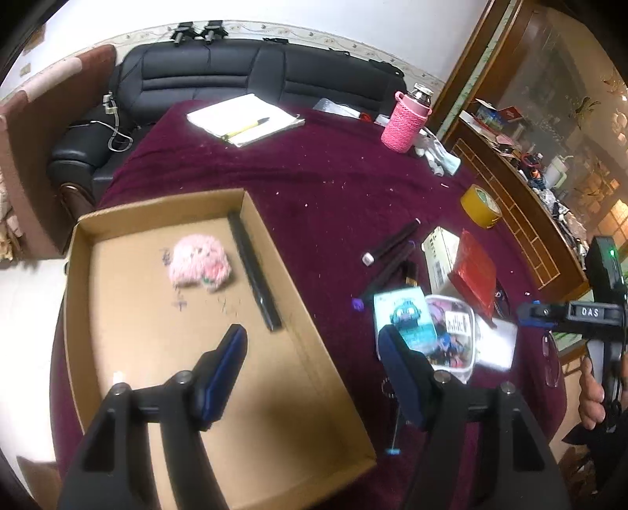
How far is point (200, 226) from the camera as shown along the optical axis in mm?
252

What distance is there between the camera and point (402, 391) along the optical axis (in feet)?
0.246

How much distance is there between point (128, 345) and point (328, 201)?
11.97 inches

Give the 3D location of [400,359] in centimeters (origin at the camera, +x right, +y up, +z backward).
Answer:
(3.3, -3.6, -8.4)

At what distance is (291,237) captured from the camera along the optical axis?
28.3 cm

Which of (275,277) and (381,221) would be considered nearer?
(275,277)

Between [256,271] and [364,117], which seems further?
[364,117]

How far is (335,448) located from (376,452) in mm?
45

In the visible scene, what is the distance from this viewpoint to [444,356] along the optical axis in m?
0.197

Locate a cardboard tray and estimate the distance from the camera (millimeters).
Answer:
[251, 209], 247 millimeters

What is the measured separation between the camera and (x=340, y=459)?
15.9 centimetres

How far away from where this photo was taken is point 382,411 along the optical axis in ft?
0.645

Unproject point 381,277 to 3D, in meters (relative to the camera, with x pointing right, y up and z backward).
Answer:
(0.079, -0.015, -0.271)

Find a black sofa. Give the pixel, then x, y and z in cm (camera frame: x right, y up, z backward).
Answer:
(235,75), at (-41.3, 100.7, -93.6)

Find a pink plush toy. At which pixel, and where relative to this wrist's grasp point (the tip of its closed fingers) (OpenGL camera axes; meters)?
(198, 262), offset (-0.101, 0.037, -0.066)

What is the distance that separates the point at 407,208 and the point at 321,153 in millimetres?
186

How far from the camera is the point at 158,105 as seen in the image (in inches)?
33.86

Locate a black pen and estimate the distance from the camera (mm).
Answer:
[254,274], 228 mm

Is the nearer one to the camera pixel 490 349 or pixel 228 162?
pixel 490 349

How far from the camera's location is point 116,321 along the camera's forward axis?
0.161 m

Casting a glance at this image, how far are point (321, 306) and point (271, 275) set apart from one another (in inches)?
2.40
